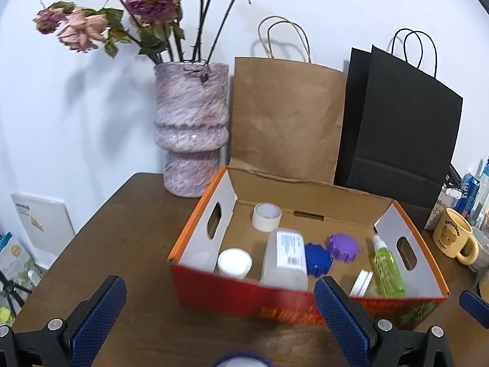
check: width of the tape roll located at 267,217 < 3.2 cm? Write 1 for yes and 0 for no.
0
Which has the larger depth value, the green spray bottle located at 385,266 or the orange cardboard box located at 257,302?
green spray bottle
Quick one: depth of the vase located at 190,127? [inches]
12.4
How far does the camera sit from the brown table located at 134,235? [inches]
12.3
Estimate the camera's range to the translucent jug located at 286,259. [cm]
19.9
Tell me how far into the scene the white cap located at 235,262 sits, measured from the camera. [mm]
260
